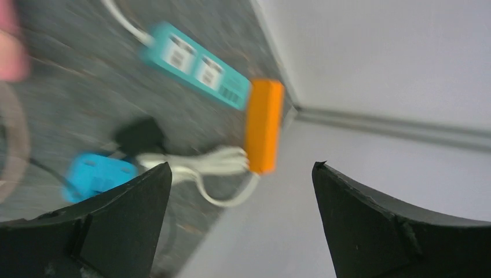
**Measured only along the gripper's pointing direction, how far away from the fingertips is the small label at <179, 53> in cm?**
18.4 cm.

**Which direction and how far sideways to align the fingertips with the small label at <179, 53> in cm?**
Left 7.5 cm.

